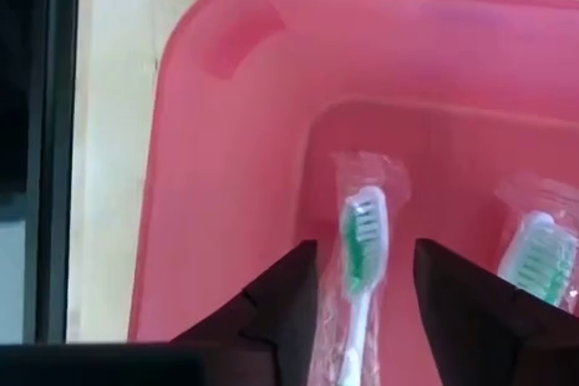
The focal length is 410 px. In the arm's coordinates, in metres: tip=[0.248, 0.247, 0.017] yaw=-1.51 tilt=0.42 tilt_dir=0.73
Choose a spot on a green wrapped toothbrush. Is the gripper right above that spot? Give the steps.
Green wrapped toothbrush: at (364, 207)
Where the gripper would land: (380, 254)
Offset right in the picture ≈ -0.004 m
Offset up in the picture ≈ 0.013 m
Picture right, in the arm's axes = (cos(yaw), sin(yaw)) = (cos(-1.51), sin(-1.51)) = (0.061, -0.998)
Picture up, in the arm's axes = (-sin(yaw), cos(yaw)) = (0.998, 0.061)
Move = offset right × picture right + offset up × picture up = -0.004 × (0.061, -0.998) + 0.013 × (0.998, 0.061) = (0.013, 0.005) m
Target = tip + move = (0.248, 0.247) + (0.013, 0.005) = (0.261, 0.252) m
Length of the move = √(0.013² + 0.005²) = 0.014 m
Lined up (within 0.02 m)? 0.014 < 0.02, so yes
